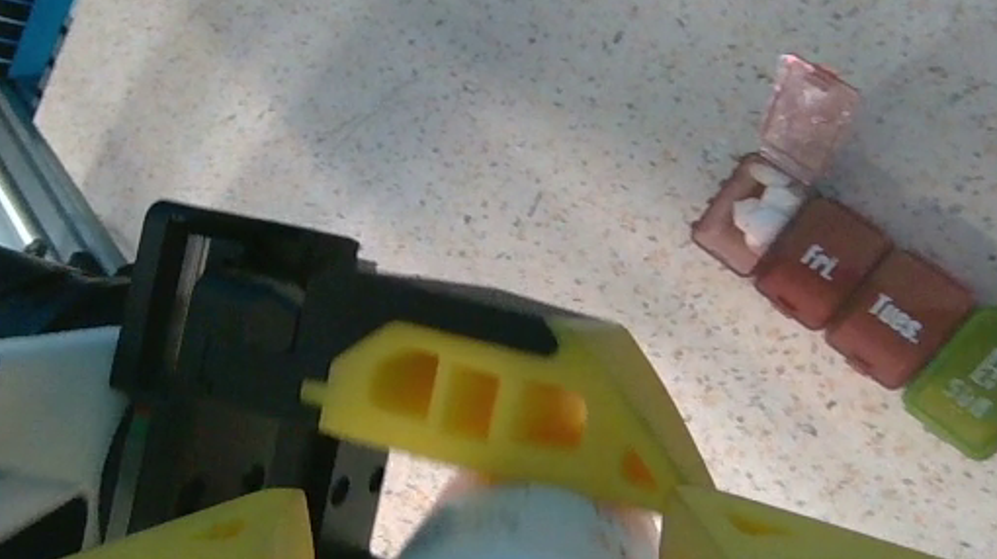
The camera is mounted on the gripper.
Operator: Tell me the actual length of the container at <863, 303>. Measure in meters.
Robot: 0.040 m
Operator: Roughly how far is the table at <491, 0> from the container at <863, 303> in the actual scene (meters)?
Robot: 0.207 m
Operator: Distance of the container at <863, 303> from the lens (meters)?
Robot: 0.242 m
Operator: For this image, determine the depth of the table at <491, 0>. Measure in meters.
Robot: 0.353 m
